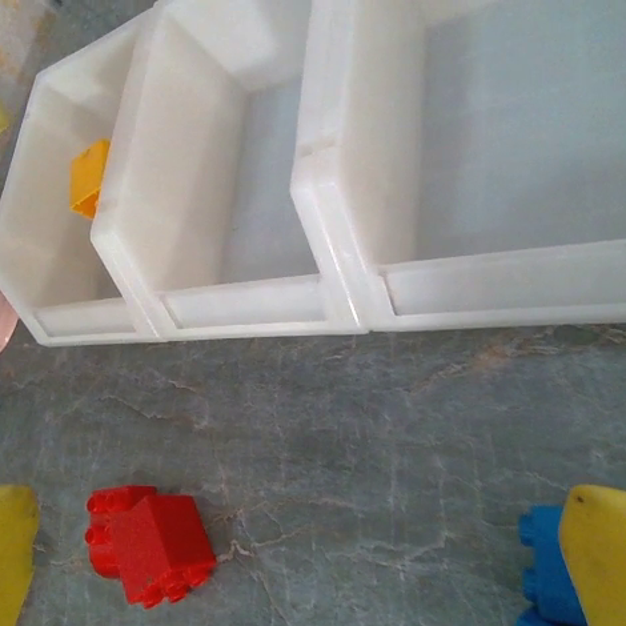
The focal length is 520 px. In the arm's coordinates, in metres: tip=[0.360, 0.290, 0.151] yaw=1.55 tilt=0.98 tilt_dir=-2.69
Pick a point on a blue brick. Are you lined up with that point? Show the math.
Blue brick: at (538, 573)
Where the gripper would land, going straight down: (498, 515)
Gap right in the picture ≈ 0.017 m
Gap up in the picture ≈ -0.017 m
Picture right, in the arm's axes = (cos(yaw), sin(yaw)) = (cos(1.55), sin(1.55)) = (0.021, 1.000)
Picture up, in the arm's axes = (-sin(yaw), cos(yaw)) = (-1.000, 0.021)
Move = gap right × picture right + gap up × picture up = 0.017 × (0.021, 1.000) + (-0.017) × (-1.000, 0.021) = (0.017, 0.017) m
Goal = tip + move = (0.360, 0.290) + (0.017, 0.017) = (0.377, 0.307) m
Distance to move = √(0.017² + 0.017²) = 0.024 m
Lined up (within 0.02 m)? 0.024 ≥ 0.02, so no
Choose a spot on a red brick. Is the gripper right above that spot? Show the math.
Red brick: at (152, 541)
Where the gripper would land, going straight down: (498, 515)
Gap right in the picture ≈ -0.152 m
Gap up in the picture ≈ -0.010 m
Picture right, in the arm's axes = (cos(yaw), sin(yaw)) = (cos(1.55), sin(1.55)) = (0.021, 1.000)
Picture up, in the arm's axes = (-sin(yaw), cos(yaw)) = (-1.000, 0.021)
Move = gap right × picture right + gap up × picture up = -0.152 × (0.021, 1.000) + (-0.010) × (-1.000, 0.021) = (0.007, -0.152) m
Goal = tip + move = (0.360, 0.290) + (0.007, -0.152) = (0.367, 0.138) m
Distance to move = √(0.007² + (-0.152)²) = 0.152 m
Lined up (within 0.02 m)? 0.152 ≥ 0.02, so no
